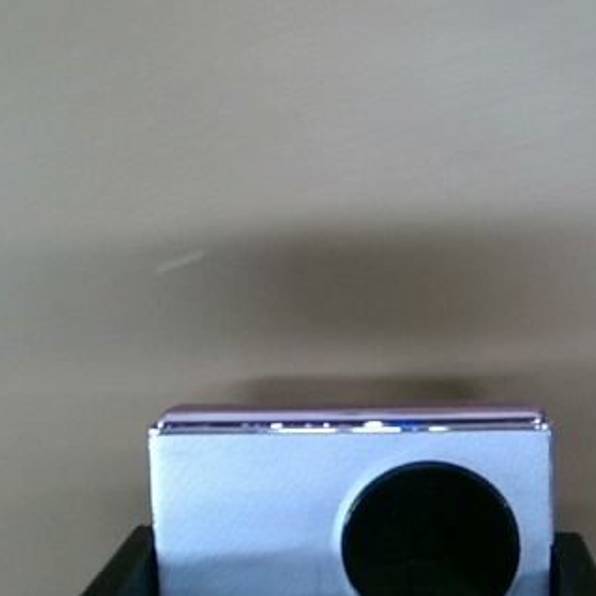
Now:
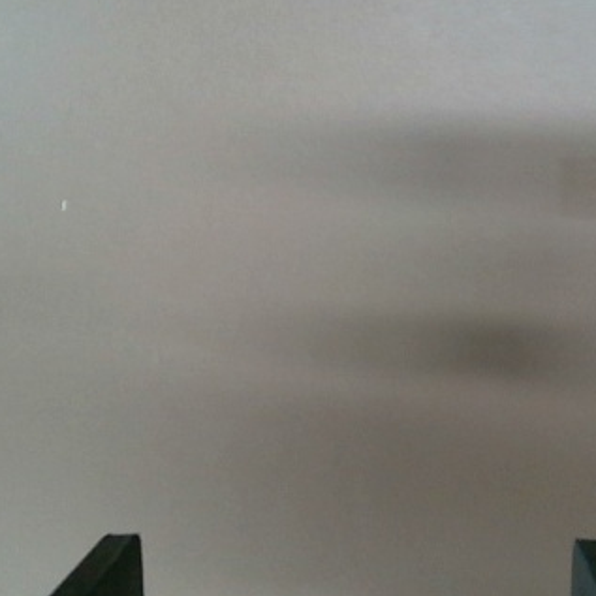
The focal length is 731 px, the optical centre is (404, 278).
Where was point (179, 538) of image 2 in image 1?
out of view
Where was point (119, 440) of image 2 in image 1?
out of view
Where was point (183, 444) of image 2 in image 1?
out of view
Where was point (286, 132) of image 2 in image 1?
out of view
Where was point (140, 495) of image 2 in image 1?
out of view
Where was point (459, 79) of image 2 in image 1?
out of view
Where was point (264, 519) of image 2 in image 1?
out of view
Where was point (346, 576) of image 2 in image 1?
out of view
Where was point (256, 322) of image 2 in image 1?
out of view
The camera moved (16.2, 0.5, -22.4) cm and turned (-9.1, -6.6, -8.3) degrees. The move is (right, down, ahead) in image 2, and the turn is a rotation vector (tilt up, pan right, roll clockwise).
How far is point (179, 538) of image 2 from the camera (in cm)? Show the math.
In image 1: out of view, so can't triangulate
Depth by eye ≈ 45.5 cm
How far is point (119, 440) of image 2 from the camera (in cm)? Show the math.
In image 1: out of view, so can't triangulate
Depth by eye ≈ 44.3 cm
